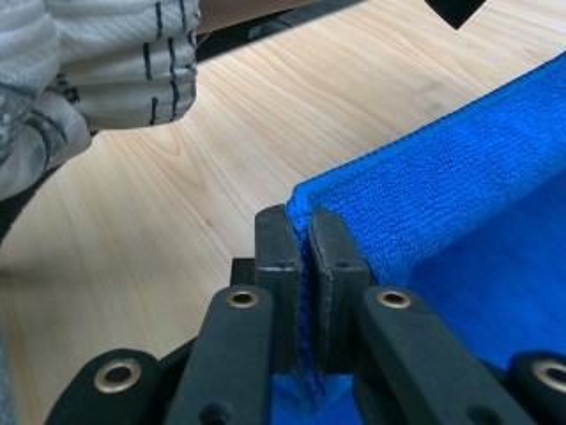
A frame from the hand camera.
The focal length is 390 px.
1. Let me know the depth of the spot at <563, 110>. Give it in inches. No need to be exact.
It's about 6 in away.
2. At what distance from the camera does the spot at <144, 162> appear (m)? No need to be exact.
That's 0.26 m.
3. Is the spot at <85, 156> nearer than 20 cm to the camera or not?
no
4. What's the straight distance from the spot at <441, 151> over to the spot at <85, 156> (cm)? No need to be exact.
Somewhere around 23 cm.
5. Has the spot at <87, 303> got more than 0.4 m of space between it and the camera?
no
